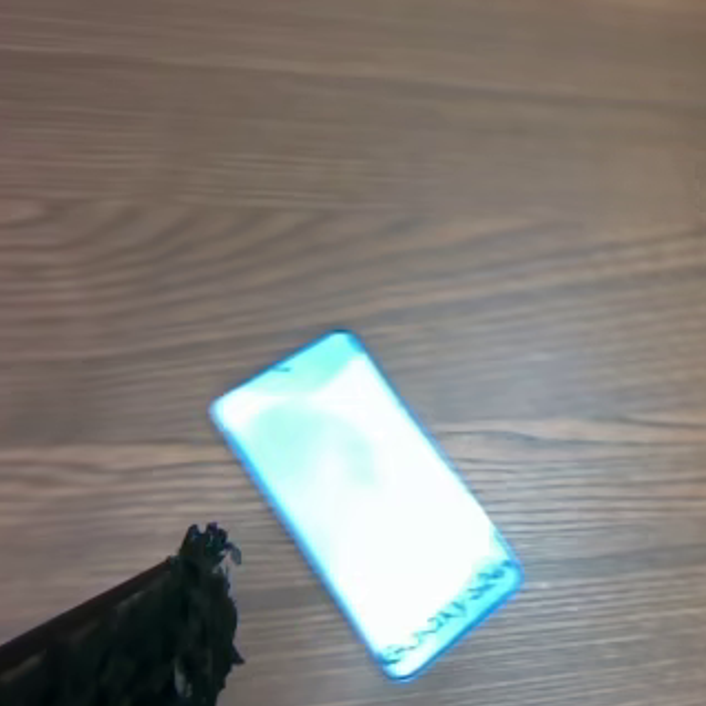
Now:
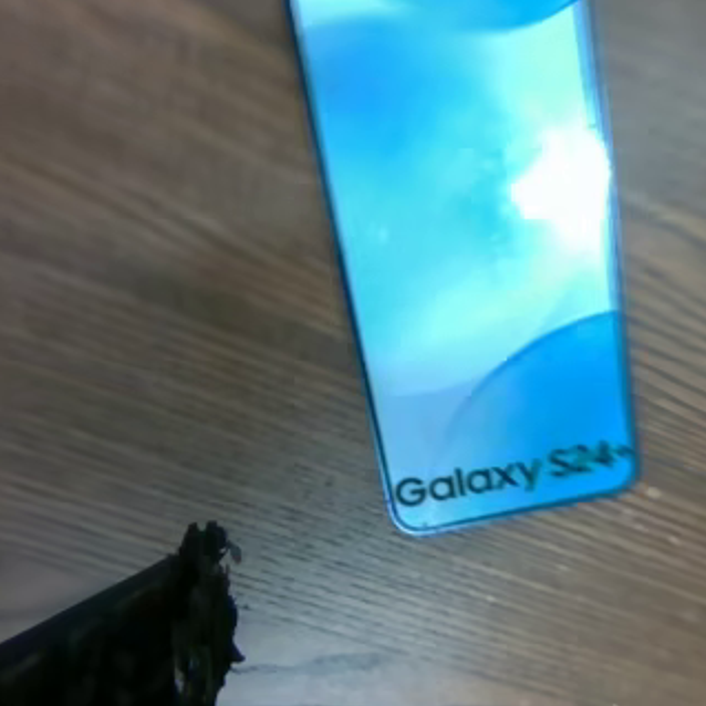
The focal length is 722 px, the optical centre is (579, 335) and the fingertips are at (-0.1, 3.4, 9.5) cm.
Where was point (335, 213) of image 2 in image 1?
[280, 515]
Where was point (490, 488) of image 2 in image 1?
[441, 626]
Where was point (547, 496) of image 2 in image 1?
[474, 615]
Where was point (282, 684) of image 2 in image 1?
out of view
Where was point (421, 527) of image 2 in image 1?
[410, 674]
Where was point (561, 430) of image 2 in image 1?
[461, 569]
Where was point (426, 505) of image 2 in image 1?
[406, 657]
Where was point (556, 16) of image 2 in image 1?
[352, 365]
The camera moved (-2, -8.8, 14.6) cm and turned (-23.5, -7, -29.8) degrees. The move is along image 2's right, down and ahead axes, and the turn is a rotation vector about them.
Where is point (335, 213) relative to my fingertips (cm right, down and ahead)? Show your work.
Same point in image 1: (280, 515)
Lens distortion: small
With the camera's turn undone = (280, 515) rotated by (23.5, 7, 29.8) degrees = (398, 78)
Parallax in y = 78 - 213 = -135 px
Pixels from centre = 78 - 335 = -257 px
Depth = (focal length × move down - pixels from centre × move ahead) / parallax = (722 × (-8.8) - (-257) × 14.6) / (-135) = (-6353.6 - (-3752.2)) / (-135) = -2601.4 / (-135) = 19.3 cm
Right of the camera = (x - centre x) × depth / focal length = (335 - 579) × 19.3 / 722 = -6.5 cm
Down from the camera = (y - centre y) × depth / focal length = (213 - 335) × 19.3 / 722 = -3.3 cm
Offset = (right, down, depth) - fingertips = (-6.5, -3.3, 19.3) - (-0.1, 3.4, 9.5) = (-6.4, -6.7, 9.8) cm
Between the fingers? no
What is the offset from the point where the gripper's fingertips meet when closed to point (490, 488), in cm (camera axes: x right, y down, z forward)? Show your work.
Same point in image 1: (441, 626)
Lens distortion: small
With the camera's turn undone = (441, 626) rotated by (23.5, 7, 29.8) degrees = (490, 249)
Parallax in y = 249 - 488 = -239 px
Pixels from centre = 249 - 335 = -86 px
Depth = (focal length × move down - pixels from centre × move ahead) / parallax = (722 × (-8.8) - (-86) × 14.6) / (-239) = (-6353.6 - (-1255.6)) / (-239) = -5098 / (-239) = 21.3 cm
Right of the camera = (x - centre x) × depth / focal length = (490 - 579) × 21.3 / 722 = -2.6 cm
Down from the camera = (y - centre y) × depth / focal length = (488 - 335) × 21.3 / 722 = 4.5 cm
Offset = (right, down, depth) - fingertips = (-2.6, 4.5, 21.3) - (-0.1, 3.4, 9.5) = (-2.5, 1.1, 11.8) cm
Between the fingers? no
